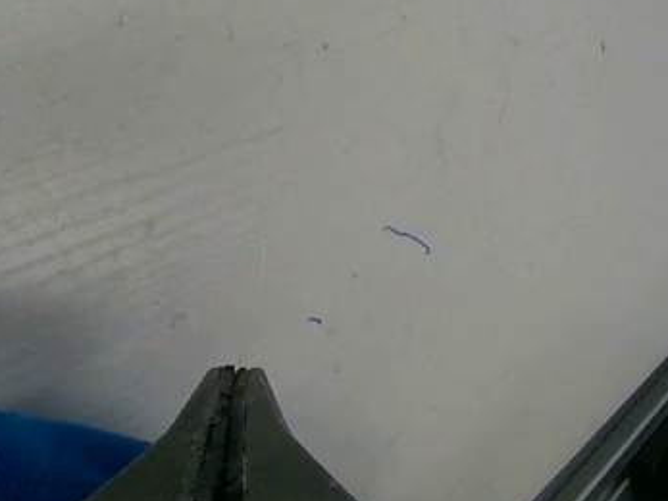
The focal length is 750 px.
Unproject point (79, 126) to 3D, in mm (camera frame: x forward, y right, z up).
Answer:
(161, -56, 27)

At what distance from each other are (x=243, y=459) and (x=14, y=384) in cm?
8.4

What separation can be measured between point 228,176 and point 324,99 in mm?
39

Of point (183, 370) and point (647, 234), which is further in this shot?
point (647, 234)

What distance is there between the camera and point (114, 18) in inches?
6.44

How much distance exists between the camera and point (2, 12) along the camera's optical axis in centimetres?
14.7

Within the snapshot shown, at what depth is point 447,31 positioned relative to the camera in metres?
0.242

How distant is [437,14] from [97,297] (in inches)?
5.52

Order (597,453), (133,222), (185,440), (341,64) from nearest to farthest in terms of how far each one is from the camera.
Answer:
(185,440) → (133,222) → (341,64) → (597,453)

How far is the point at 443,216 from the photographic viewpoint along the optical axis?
0.251 m

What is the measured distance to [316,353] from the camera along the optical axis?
218 millimetres

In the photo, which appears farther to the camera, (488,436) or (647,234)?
(647,234)

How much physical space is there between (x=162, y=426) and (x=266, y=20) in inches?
4.20

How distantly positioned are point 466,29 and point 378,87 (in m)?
0.046

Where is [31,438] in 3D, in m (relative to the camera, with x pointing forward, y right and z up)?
(0.134, -0.055, -0.034)

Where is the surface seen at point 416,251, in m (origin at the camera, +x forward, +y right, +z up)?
(0.244, 0.026, 0.000)

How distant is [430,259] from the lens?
0.249 metres

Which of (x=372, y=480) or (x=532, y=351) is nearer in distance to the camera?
(x=372, y=480)

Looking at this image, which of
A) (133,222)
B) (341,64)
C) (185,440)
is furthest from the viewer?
(341,64)

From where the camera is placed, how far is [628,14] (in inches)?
12.68

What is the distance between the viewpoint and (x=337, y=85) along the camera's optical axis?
212 millimetres

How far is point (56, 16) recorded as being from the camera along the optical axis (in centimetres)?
15.5

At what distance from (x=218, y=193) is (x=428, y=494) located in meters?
0.138
